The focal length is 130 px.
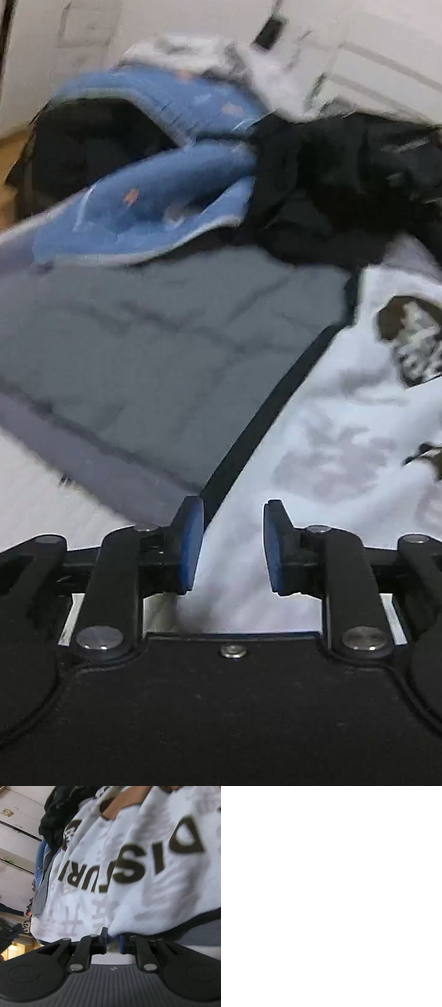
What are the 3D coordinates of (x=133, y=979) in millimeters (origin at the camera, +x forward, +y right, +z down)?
(48, 10, 37)

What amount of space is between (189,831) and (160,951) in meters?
0.139

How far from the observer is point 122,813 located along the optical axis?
216 millimetres

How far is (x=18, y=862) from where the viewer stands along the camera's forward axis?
1563 mm

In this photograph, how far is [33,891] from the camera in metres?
1.917

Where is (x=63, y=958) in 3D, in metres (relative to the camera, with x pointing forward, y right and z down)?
(0.066, -0.028, 0.037)

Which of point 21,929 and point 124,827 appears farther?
point 21,929

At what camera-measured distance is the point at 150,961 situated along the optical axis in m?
0.059

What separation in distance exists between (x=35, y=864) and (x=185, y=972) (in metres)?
0.674

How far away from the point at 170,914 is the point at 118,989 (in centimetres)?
9.3

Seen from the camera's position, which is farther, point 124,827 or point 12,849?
point 12,849

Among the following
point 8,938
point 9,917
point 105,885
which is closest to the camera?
point 105,885

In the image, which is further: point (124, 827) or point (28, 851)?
point (28, 851)

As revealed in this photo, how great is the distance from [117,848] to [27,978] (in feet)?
0.686

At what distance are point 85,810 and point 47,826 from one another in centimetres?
22.7

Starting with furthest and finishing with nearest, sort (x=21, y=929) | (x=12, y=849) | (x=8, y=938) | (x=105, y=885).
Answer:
(x=12, y=849) > (x=21, y=929) > (x=8, y=938) > (x=105, y=885)

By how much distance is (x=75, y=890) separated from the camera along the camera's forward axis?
0.864 feet

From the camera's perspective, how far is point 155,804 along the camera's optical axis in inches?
6.34

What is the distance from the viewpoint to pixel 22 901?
1781 mm

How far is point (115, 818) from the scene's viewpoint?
23.9 centimetres

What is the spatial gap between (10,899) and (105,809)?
7.038 feet

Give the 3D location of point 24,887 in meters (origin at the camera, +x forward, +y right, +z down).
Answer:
(1.813, -1.480, -0.164)

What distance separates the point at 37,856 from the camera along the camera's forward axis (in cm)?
52.6
